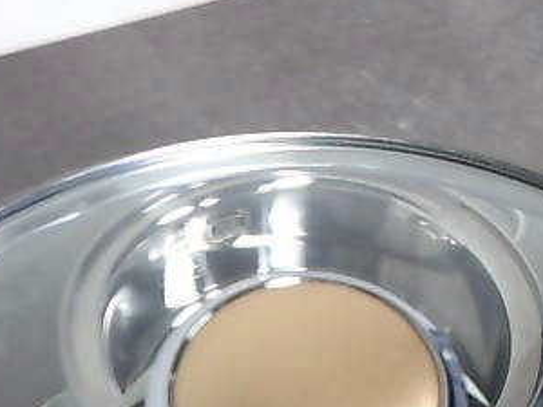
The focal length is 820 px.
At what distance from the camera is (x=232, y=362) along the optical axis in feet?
0.341

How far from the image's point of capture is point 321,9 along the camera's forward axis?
881 millimetres

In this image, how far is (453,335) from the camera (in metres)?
0.192

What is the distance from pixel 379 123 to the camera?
2.396 feet

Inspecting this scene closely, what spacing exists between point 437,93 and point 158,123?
0.257m

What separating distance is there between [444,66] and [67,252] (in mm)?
656

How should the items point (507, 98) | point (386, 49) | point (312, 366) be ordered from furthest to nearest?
point (386, 49) → point (507, 98) → point (312, 366)

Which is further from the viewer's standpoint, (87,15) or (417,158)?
(87,15)

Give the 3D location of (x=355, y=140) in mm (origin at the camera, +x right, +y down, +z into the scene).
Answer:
(22, -17, 217)

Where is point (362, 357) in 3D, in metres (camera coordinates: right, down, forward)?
(0.012, 0.020, 0.103)

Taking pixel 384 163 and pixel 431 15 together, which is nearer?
pixel 384 163

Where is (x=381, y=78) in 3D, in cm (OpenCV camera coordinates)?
(10.4, -11.8, 78.1)

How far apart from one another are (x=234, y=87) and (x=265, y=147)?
0.571 m

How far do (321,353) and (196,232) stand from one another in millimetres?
95

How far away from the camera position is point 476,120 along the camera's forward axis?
28.88 inches

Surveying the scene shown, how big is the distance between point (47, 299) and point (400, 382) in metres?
0.111

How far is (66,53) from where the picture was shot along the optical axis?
826mm

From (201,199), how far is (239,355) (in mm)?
97

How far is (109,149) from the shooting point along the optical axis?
711 mm

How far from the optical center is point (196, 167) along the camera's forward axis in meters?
0.206

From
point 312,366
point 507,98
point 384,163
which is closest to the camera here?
point 312,366

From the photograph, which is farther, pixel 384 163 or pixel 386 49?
pixel 386 49

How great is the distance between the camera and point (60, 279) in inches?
7.49
